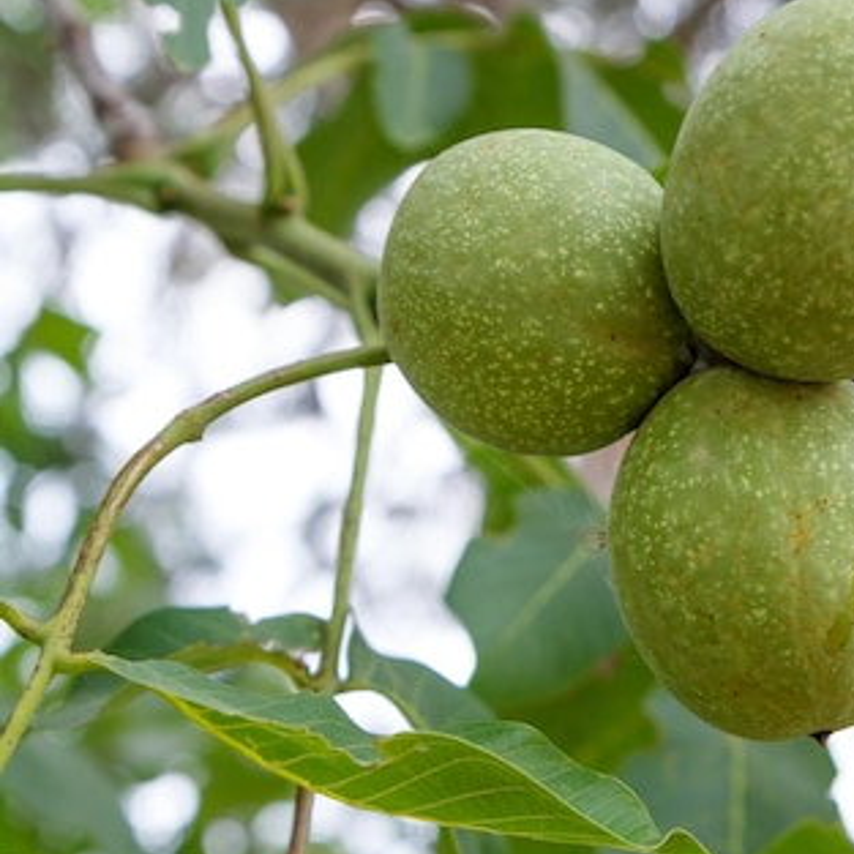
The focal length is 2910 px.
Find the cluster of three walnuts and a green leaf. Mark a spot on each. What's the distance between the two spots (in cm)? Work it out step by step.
Cluster of three walnuts: at (740, 336), depth ≈ 36.0 cm
Green leaf: at (421, 768), depth ≈ 33.6 cm
Gap across the image ≈ 6.5 cm
Depth gap = 36.0 - 33.6 = 2.4 cm
Total distance = √(gap across the image² + depth gap²) = √(6.5² + 2.4²) = 6.9 cm
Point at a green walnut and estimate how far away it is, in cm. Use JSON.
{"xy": [849, 184], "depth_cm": 34.7}
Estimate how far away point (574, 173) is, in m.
0.372
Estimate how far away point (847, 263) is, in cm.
34.9
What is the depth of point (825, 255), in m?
0.349
